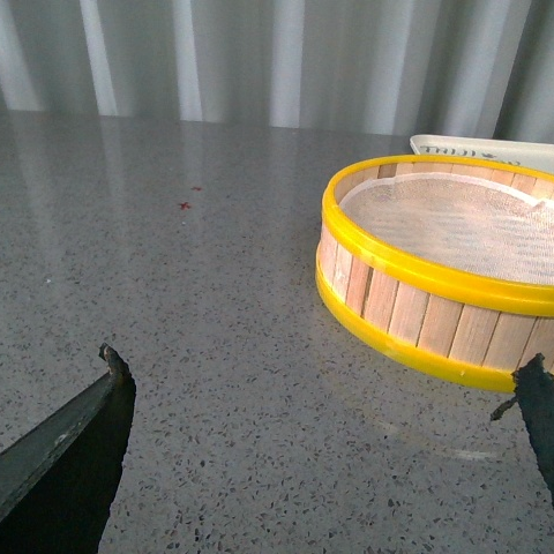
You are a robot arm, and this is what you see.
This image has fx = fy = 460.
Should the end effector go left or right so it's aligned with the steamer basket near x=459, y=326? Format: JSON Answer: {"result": "right"}
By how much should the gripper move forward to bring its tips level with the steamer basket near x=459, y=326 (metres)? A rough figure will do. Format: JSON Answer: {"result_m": 0.12}
